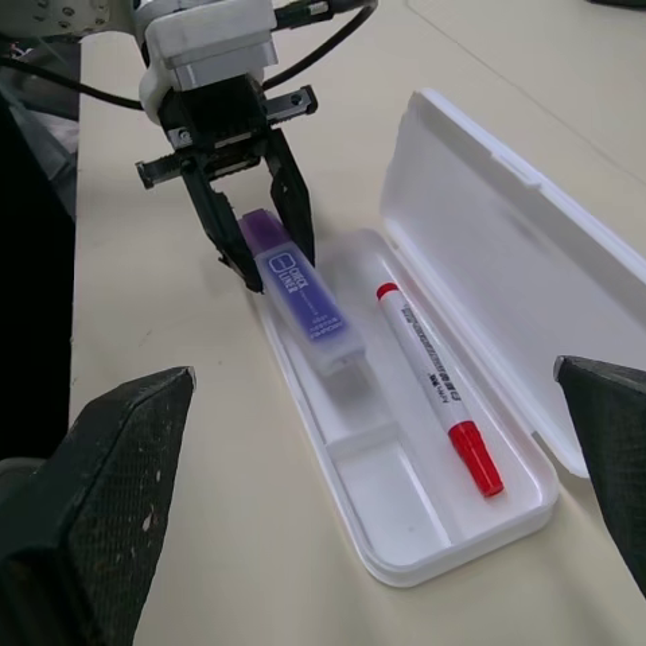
**Can you estimate how wide the purple marker actually is?**
26 mm

**I'd like the distance from the camera to the purple marker.
a. 124 mm
b. 254 mm**
b.

